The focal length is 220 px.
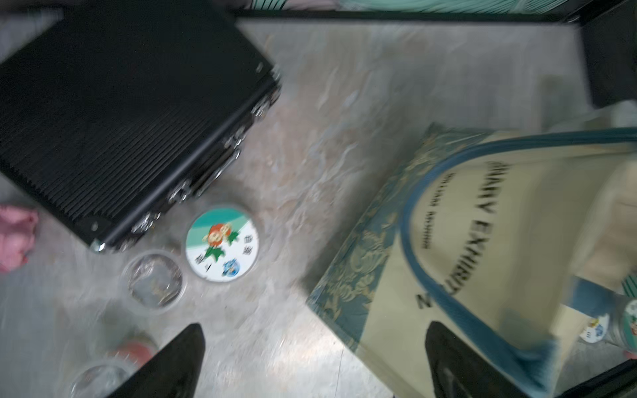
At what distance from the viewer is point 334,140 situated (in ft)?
1.18

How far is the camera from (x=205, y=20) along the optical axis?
0.887 feet

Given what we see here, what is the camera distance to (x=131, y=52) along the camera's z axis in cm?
25.4

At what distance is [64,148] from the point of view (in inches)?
9.33

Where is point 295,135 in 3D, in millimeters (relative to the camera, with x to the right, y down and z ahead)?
(-30, -97, 346)

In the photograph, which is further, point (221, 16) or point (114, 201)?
point (221, 16)

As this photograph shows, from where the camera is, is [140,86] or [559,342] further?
[140,86]

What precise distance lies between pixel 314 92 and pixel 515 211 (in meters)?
0.30

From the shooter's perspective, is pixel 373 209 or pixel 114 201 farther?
pixel 373 209

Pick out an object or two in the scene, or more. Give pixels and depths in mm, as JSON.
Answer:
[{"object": "bag", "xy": [483, 241], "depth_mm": 180}, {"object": "flat black hard case", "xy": [120, 120], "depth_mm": 249}]

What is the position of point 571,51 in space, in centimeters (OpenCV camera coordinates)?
(55.4, -30.7, 48.1)

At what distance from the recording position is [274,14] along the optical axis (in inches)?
13.78

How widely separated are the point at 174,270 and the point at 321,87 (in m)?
0.32

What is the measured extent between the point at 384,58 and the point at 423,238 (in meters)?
0.31

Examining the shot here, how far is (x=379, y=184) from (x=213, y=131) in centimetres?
25.6

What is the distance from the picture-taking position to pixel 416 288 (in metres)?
0.22

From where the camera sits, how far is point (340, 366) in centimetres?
34.7

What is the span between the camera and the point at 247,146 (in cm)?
33.0
